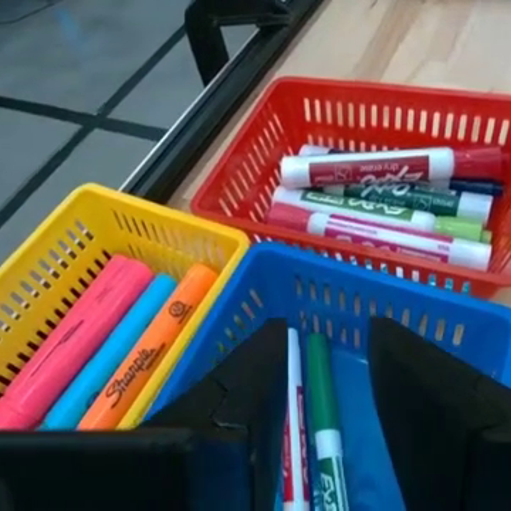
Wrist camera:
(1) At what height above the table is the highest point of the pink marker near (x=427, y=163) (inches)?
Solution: 1.4 in.
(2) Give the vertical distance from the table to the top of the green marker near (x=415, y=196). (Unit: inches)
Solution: 0.8 in.
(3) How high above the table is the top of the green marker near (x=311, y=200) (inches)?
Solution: 0.9 in.
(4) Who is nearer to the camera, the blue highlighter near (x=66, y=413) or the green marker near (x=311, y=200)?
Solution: The blue highlighter.
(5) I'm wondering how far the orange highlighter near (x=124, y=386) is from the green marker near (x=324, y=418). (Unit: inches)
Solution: 3.4 in.
